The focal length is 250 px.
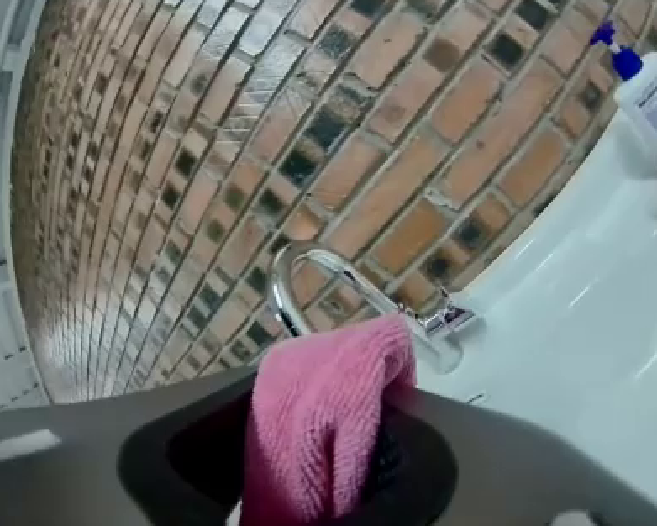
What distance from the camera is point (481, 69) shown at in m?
0.25

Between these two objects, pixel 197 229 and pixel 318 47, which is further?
pixel 197 229

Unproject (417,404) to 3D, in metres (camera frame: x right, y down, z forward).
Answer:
(0.029, 0.045, 0.076)

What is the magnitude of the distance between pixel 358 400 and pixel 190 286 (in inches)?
19.91

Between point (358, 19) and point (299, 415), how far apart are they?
1.393 feet

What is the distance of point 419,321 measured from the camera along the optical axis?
30.8cm

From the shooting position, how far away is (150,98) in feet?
1.20

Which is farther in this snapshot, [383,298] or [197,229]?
[197,229]

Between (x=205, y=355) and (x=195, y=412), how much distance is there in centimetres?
57.7

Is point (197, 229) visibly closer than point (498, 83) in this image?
No

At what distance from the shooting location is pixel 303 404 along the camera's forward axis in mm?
78

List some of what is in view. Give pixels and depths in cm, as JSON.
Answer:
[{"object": "faucet", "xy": [368, 293], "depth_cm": 30.9}, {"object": "pink cloth", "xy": [318, 447], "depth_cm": 7.3}]

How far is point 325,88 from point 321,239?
219mm

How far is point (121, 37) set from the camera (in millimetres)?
329

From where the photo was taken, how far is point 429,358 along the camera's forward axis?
1.060ft

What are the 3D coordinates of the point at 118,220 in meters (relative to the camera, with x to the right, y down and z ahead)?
(-0.506, -0.096, 0.489)

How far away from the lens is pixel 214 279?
1.519ft

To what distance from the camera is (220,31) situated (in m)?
0.30
